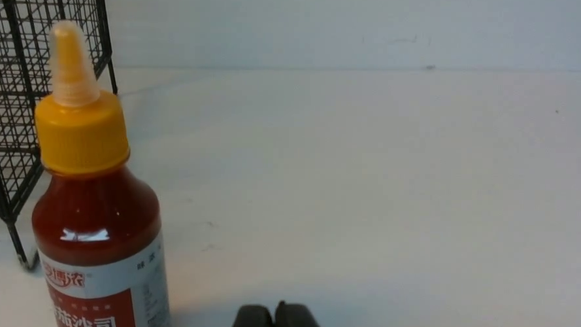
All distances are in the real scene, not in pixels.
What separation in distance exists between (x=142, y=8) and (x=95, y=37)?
2.10 inches

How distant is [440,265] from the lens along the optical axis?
381 millimetres

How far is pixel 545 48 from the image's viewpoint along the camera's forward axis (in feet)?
1.963

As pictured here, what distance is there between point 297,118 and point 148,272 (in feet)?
0.958

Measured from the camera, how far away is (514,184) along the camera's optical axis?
45.7 centimetres

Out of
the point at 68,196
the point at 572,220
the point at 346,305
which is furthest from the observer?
the point at 572,220

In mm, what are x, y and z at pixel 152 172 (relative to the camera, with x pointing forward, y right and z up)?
(446, -105, -7)

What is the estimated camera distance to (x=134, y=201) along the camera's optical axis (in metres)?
0.237

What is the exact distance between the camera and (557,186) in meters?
0.457

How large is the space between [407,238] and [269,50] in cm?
26.9

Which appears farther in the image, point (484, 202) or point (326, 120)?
point (326, 120)

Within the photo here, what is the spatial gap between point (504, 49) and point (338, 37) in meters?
0.160

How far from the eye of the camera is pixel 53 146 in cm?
21.1

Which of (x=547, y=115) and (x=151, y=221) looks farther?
(x=547, y=115)

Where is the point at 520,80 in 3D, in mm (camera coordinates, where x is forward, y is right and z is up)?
(596, 220, 79)

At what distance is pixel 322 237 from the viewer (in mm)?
397

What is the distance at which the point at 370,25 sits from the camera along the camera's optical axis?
0.578 metres

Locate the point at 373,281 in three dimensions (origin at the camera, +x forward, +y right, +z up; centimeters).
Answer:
(36.6, 5.1, -7.2)

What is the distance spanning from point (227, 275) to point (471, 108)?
0.972ft

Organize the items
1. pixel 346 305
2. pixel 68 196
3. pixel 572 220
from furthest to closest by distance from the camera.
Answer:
pixel 572 220 > pixel 346 305 > pixel 68 196

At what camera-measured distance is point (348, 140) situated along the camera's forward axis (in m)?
0.496

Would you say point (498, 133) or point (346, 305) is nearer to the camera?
point (346, 305)

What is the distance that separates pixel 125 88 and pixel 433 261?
0.329 meters
